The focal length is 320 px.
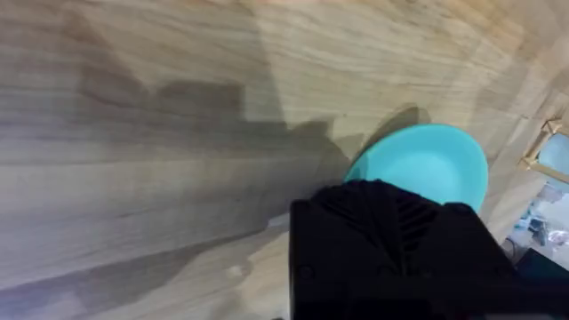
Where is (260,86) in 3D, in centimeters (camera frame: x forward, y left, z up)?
(12.8, 0.8, 3.0)

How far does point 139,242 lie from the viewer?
129 mm

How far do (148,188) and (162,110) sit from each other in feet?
0.102

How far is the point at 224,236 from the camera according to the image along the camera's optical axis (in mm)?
161

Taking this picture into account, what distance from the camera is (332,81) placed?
0.501 ft

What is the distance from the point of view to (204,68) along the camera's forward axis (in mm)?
109

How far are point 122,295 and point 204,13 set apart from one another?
118 mm

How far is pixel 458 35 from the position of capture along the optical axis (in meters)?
0.205

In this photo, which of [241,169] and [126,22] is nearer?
[126,22]

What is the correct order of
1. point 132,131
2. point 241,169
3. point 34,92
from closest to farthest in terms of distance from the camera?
point 34,92
point 132,131
point 241,169

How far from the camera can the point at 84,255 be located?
117mm

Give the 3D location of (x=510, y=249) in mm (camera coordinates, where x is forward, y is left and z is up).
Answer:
(2141, -1515, -569)

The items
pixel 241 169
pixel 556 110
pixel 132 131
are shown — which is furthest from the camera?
pixel 556 110

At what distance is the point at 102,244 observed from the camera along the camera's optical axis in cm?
11.9

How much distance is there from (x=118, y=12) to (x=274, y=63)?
57 millimetres

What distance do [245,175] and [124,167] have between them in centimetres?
5.3

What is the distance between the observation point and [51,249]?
108 mm

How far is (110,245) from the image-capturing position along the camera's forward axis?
0.122 metres

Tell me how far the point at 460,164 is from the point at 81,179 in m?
0.219

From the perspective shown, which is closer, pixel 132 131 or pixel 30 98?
pixel 30 98

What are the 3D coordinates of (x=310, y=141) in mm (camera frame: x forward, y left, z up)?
(166, -15, 11)

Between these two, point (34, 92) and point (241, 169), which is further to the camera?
point (241, 169)

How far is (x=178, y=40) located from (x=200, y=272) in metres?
0.113
